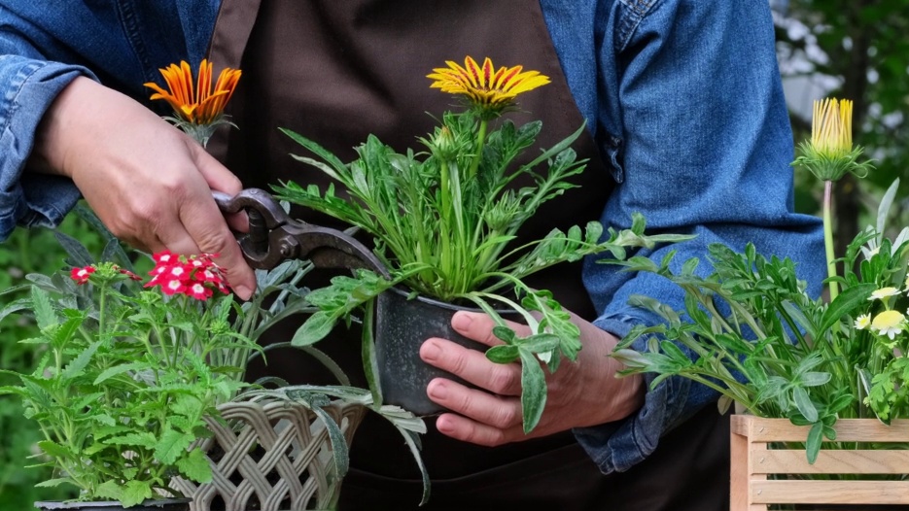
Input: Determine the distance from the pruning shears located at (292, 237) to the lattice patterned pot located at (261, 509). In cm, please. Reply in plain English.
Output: That's roughly 19 centimeters.
